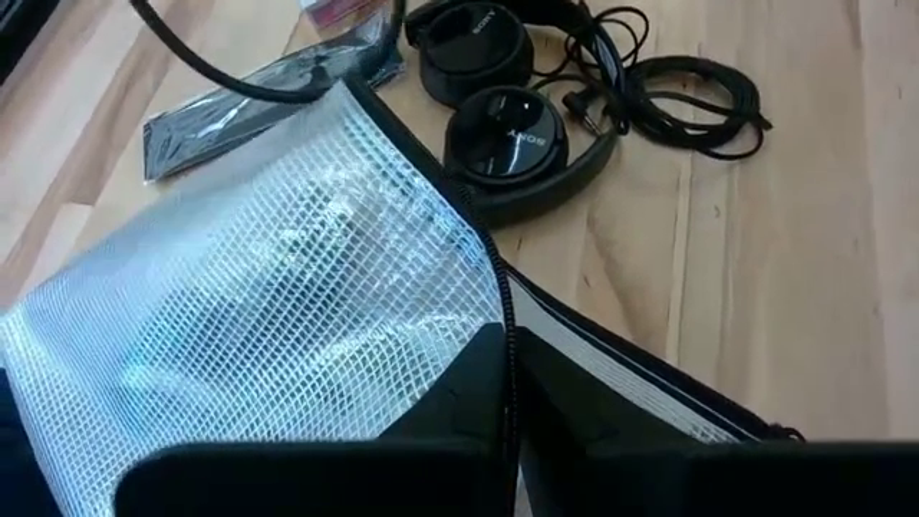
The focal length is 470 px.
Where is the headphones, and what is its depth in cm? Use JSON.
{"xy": [501, 129], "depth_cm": 26.7}
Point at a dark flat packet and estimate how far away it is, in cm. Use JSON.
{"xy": [259, 106], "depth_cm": 32.3}
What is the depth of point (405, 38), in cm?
32.4
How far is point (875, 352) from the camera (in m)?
0.212
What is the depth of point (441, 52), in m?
0.289
